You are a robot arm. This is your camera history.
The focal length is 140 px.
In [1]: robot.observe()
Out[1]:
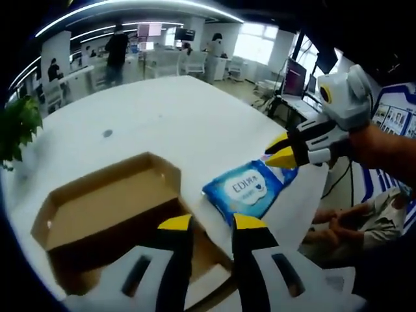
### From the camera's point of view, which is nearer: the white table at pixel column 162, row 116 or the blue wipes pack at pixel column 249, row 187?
the blue wipes pack

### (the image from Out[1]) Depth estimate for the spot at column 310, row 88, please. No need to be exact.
1194 millimeters

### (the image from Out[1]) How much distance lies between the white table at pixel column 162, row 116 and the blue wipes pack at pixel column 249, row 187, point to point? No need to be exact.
398 millimeters

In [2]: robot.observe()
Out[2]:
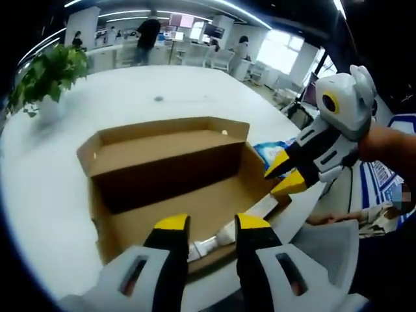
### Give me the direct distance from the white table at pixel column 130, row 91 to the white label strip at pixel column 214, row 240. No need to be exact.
605 millimeters

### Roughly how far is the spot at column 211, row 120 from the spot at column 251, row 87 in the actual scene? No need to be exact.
3821 millimeters

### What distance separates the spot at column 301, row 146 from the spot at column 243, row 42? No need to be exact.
3733 millimeters

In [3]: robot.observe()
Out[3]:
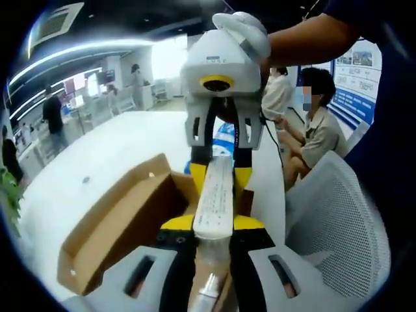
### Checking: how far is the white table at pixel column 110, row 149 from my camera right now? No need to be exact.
480 millimeters

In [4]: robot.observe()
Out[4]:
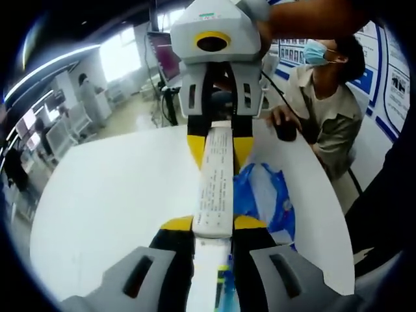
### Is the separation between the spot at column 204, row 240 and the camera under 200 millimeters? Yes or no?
yes

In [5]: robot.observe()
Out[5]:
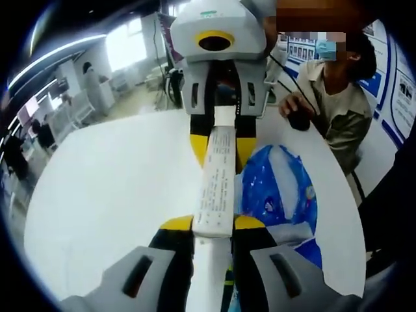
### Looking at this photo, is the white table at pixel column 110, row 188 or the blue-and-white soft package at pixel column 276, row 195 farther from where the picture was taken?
the white table

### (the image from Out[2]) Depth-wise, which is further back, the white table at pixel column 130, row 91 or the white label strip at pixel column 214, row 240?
the white table

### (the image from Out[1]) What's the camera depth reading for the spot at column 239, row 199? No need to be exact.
256 millimeters

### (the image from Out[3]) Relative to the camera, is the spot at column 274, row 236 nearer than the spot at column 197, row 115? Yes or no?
no

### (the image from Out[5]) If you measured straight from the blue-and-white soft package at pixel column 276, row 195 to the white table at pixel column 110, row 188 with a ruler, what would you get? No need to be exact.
283 millimeters

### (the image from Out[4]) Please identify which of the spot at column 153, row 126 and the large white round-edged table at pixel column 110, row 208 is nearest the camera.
the large white round-edged table at pixel column 110, row 208

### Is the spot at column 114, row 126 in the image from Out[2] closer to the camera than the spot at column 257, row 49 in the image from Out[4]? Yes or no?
no

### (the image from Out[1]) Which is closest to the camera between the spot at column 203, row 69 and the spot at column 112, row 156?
the spot at column 112, row 156

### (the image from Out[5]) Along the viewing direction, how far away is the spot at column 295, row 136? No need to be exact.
276 millimeters

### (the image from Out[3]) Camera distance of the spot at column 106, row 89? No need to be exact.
2342 millimeters

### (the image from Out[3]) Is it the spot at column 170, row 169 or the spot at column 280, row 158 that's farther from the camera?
the spot at column 280, row 158

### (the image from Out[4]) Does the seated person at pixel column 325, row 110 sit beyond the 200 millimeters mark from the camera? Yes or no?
yes

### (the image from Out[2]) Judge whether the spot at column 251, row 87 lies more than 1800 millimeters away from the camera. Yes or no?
yes

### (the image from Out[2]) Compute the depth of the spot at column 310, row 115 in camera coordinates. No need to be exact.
662 millimeters

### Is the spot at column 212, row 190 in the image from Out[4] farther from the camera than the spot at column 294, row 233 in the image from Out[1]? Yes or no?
no

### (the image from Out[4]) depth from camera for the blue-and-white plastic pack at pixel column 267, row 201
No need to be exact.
167 millimeters

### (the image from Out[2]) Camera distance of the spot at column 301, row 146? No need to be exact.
162 millimeters

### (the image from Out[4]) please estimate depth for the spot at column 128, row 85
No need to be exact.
3314 millimeters

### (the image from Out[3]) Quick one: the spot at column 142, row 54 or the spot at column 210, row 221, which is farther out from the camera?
the spot at column 142, row 54

